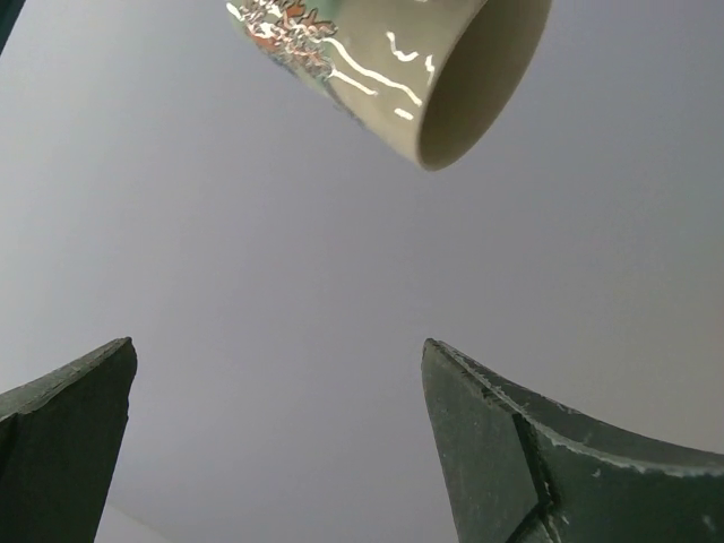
Which way is the cream mug @ (417,62), left or right of the gripper jaws?

Right

The cream mug @ (417,62) — depth?

18.3 centimeters

